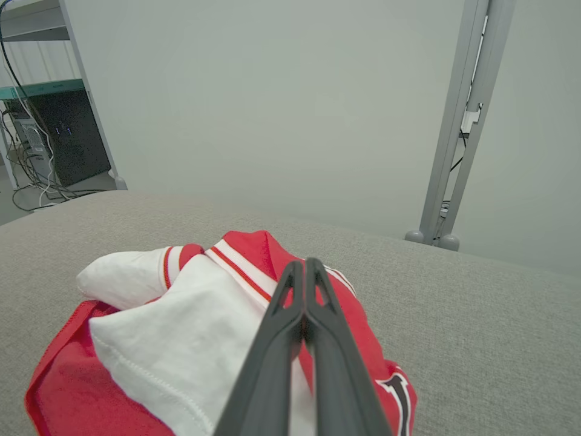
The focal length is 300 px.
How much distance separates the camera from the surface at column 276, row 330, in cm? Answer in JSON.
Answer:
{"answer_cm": 7.1}
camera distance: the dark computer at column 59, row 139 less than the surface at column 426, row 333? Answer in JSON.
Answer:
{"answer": false}
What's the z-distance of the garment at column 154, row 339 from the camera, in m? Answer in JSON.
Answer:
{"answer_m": 0.142}
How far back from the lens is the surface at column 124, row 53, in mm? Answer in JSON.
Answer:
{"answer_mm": 808}
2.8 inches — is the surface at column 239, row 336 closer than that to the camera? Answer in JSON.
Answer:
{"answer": false}
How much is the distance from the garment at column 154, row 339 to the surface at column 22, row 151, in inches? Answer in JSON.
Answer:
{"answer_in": 79.1}
